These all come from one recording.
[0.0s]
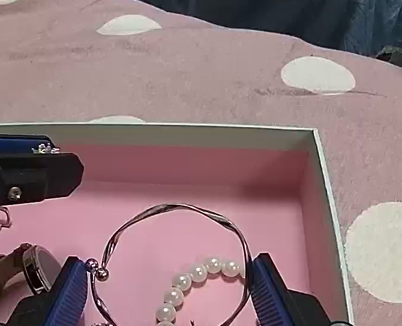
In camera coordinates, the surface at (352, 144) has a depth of 25 cm.
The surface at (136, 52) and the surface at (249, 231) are 21 cm apart.
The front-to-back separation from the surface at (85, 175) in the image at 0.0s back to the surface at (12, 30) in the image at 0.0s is 14 cm.
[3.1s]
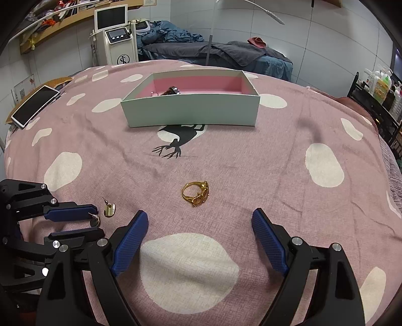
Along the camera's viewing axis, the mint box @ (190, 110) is 20 cm out.
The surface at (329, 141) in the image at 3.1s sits 17 cm from the camera.
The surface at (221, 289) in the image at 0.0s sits 18 cm from the camera.
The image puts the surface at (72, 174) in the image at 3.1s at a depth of 15 cm.
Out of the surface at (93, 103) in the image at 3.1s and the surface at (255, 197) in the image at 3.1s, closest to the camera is the surface at (255, 197) in the image at 3.1s.
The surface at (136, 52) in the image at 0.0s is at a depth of 33 cm.
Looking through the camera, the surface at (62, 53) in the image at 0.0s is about 33 cm away.
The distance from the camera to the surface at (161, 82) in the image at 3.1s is 30 cm.
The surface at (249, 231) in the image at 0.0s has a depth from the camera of 20 cm.
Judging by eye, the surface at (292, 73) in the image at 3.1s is 97 cm from the camera.
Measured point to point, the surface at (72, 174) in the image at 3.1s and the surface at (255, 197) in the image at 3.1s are 21 cm apart.
